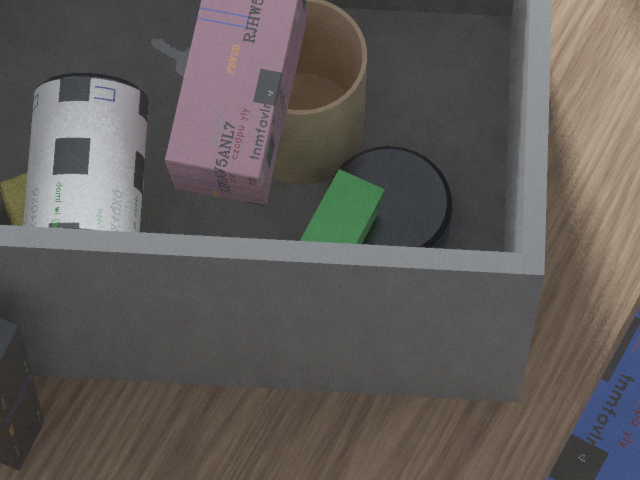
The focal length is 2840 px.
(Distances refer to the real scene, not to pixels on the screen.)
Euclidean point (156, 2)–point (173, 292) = 0.33m.
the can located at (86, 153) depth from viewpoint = 1.79m.
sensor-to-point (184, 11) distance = 2.00m.
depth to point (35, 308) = 1.78m.
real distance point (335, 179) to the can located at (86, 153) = 0.18m.
